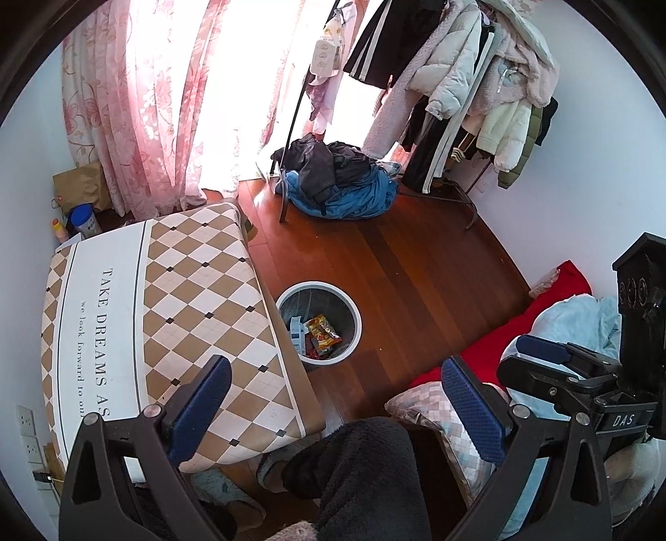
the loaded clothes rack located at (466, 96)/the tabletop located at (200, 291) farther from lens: loaded clothes rack
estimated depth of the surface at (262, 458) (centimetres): 68.6
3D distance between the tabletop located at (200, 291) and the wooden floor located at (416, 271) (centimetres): 111.1
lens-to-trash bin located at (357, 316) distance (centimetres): 74.2
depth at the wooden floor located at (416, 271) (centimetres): 132.0
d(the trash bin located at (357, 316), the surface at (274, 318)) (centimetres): 29.3
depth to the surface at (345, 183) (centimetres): 114.7
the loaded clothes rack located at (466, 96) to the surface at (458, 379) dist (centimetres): 109.5
